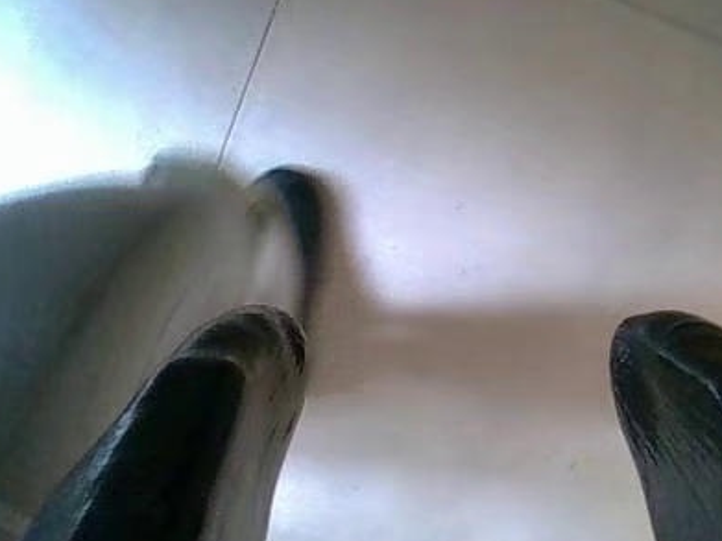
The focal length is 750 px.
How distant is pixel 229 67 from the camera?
618 mm

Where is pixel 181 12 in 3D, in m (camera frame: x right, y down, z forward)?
(-0.148, -0.213, 0.611)

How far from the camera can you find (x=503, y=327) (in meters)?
0.65

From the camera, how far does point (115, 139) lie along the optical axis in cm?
62.6

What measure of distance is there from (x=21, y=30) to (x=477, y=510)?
22.63 inches

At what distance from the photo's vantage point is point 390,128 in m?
0.63

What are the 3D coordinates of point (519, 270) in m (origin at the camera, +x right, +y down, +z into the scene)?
(0.140, 0.000, 0.646)

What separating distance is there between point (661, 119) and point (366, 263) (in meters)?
0.29

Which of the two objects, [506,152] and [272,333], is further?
[506,152]

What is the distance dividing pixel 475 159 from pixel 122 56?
1.010ft

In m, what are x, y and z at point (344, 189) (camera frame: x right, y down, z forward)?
(-0.014, -0.070, 0.634)

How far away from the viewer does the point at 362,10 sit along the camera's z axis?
0.61 metres

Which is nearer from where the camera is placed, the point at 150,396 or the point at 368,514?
the point at 150,396

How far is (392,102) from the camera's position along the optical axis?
62.4 centimetres

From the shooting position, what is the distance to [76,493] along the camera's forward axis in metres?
0.06

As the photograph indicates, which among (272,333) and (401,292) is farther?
(401,292)

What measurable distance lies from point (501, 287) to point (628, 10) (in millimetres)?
261

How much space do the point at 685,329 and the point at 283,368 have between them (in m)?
0.05

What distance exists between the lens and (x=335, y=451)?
67.0 centimetres

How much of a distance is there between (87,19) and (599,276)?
487 millimetres

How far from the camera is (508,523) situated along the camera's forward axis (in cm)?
67.9
